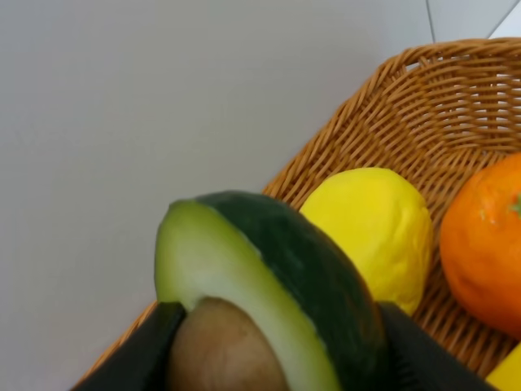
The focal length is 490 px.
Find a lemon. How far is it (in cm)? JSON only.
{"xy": [370, 232], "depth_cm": 19.6}
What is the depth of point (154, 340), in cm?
8.6
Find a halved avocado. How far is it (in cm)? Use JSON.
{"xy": [269, 278], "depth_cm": 8.0}
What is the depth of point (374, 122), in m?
0.280
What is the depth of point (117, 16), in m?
0.191
